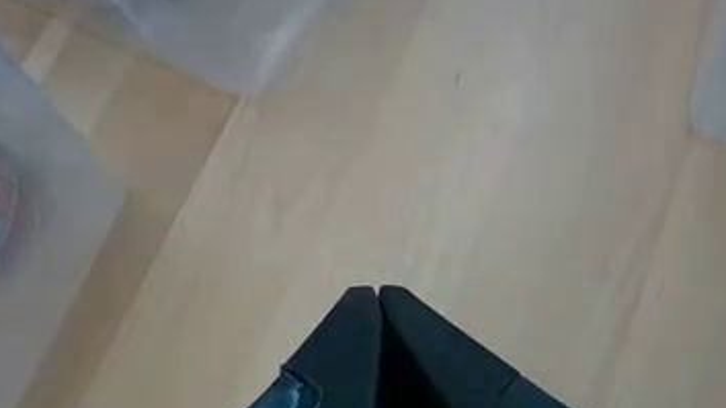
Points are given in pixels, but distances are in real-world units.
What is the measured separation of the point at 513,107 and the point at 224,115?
10.1cm

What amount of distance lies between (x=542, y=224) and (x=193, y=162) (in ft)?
0.39

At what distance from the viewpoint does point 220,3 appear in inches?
10.14

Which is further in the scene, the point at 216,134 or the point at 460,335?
the point at 216,134

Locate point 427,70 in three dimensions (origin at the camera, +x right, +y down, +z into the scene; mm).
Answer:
(22, -47, 236)

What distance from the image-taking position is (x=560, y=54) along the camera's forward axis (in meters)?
0.23

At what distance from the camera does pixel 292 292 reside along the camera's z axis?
0.693 ft

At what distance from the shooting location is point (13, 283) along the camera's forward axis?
222mm

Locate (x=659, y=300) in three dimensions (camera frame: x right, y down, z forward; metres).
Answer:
(0.084, 0.028, 0.200)

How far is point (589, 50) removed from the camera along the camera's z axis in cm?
23.2

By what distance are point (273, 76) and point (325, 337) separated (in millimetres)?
173

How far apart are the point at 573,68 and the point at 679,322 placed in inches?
3.46

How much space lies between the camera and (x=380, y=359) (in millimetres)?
82

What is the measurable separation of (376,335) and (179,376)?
139mm

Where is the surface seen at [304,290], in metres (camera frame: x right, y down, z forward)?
(-0.019, 0.027, 0.211)

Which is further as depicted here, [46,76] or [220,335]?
[46,76]

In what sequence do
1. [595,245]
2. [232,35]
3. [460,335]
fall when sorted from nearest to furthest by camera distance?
[460,335]
[595,245]
[232,35]

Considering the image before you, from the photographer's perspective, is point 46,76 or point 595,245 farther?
point 46,76

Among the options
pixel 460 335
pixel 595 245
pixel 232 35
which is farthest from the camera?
pixel 232 35

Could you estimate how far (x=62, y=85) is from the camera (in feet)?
0.82

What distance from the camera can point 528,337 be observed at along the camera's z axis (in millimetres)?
199

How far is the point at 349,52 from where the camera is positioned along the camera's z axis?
0.24 metres
